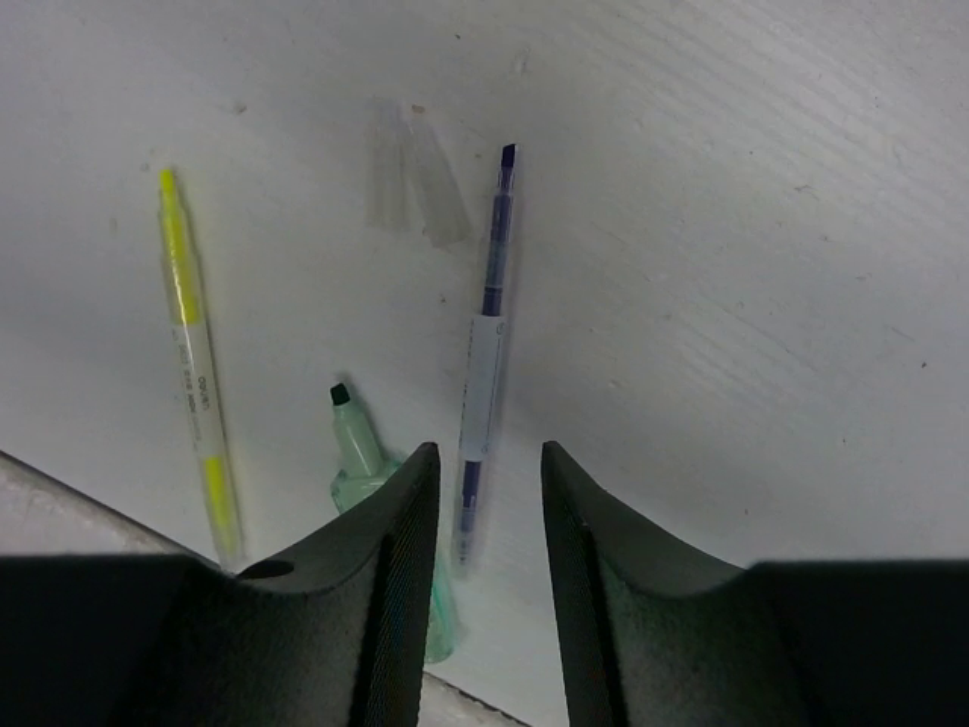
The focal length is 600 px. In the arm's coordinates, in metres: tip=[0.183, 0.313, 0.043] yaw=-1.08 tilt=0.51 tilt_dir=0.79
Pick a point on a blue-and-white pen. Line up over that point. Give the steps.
Blue-and-white pen: at (482, 364)
Spot straight below the gripper: (510, 387)
Gap right in the image ≈ -0.008 m
Gap up in the image ≈ 0.009 m
Image right, in the arm's axes = (cos(yaw), sin(yaw)) = (cos(-1.08), sin(-1.08)) = (0.471, -0.882)
Image up, in the arm's axes = (-sin(yaw), cos(yaw)) = (0.882, 0.471)
Move = gap right × image right + gap up × image up = -0.008 × (0.471, -0.882) + 0.009 × (0.882, 0.471) = (0.004, 0.011) m
New position = tip + move = (0.183, 0.313) + (0.004, 0.011) = (0.187, 0.324) m
Length of the move = √(0.004² + 0.011²) = 0.012 m
Lined up before moving (within 0.02 m)? 0.012 < 0.02, so yes
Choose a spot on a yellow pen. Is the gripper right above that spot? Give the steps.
Yellow pen: at (196, 364)
Spot straight below the gripper: (510, 387)
Gap right in the image ≈ -0.100 m
Gap up in the image ≈ 0.004 m
Image right, in the arm's axes = (cos(yaw), sin(yaw)) = (cos(-1.08), sin(-1.08)) = (0.471, -0.882)
Image up, in the arm's axes = (-sin(yaw), cos(yaw)) = (0.882, 0.471)
Move = gap right × image right + gap up × image up = -0.100 × (0.471, -0.882) + 0.004 × (0.882, 0.471) = (-0.044, 0.090) m
New position = tip + move = (0.183, 0.313) + (-0.044, 0.090) = (0.139, 0.403) m
Length of the move = √((-0.044)² + 0.090²) = 0.100 m
Lined up (within 0.02 m)? 0.100 ≥ 0.02, so no
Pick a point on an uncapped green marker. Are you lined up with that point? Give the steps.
Uncapped green marker: at (359, 441)
Spot straight below the gripper: (510, 387)
Gap right in the image ≈ -0.047 m
Gap up in the image ≈ -0.020 m
Image right, in the arm's axes = (cos(yaw), sin(yaw)) = (cos(-1.08), sin(-1.08)) = (0.471, -0.882)
Image up, in the arm's axes = (-sin(yaw), cos(yaw)) = (0.882, 0.471)
Move = gap right × image right + gap up × image up = -0.047 × (0.471, -0.882) + (-0.020) × (0.882, 0.471) = (-0.040, 0.032) m
New position = tip + move = (0.183, 0.313) + (-0.040, 0.032) = (0.143, 0.345) m
Length of the move = √((-0.040)² + 0.032²) = 0.051 m
Lined up (within 0.02 m)? 0.051 ≥ 0.02, so no
